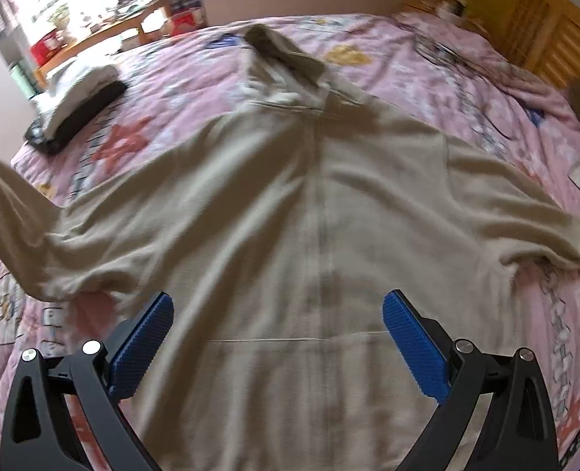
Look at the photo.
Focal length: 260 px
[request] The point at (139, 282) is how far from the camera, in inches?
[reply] Approximately 12.7 inches.
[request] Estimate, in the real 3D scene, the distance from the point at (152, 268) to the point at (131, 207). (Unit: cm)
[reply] Best guess: 13.2 centimeters.
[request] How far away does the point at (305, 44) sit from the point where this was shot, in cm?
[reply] 59.0 centimeters.
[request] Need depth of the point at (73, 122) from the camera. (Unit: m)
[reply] 0.466 meters from the camera.
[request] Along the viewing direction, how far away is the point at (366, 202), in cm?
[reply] Approximately 37.4 centimeters.
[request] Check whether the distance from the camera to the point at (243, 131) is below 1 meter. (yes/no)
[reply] Yes.
